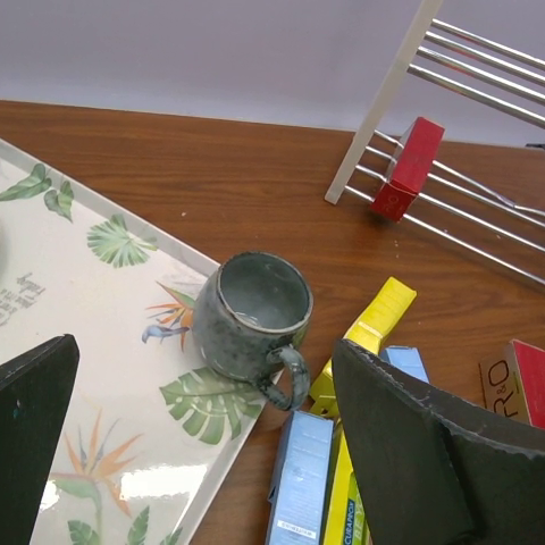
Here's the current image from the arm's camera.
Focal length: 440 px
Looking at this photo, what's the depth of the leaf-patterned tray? 34.9cm.
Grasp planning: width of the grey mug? 9.1cm.
